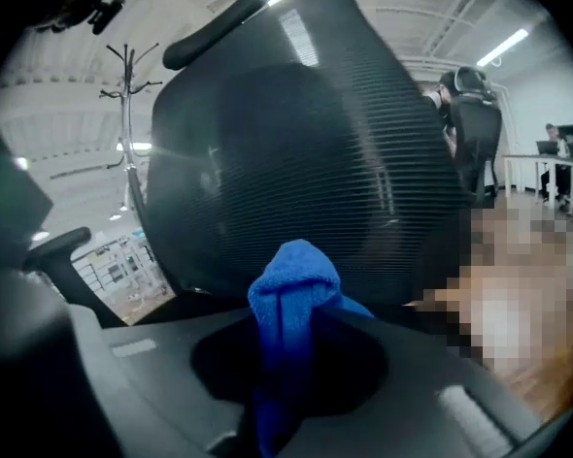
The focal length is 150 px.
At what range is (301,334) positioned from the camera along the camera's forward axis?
0.077m

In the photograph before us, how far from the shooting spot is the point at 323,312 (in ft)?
0.246

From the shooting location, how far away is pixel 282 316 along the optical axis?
78mm

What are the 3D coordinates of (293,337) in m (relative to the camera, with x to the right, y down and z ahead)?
(0.004, 0.065, 0.076)

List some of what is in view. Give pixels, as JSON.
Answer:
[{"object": "blue cloth", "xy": [292, 278]}]

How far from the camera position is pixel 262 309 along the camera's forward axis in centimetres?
7.7

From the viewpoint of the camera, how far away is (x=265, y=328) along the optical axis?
2.98 inches

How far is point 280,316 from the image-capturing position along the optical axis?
7.7 cm

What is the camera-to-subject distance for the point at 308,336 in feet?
0.256

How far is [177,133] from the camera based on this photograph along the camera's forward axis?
0.175m
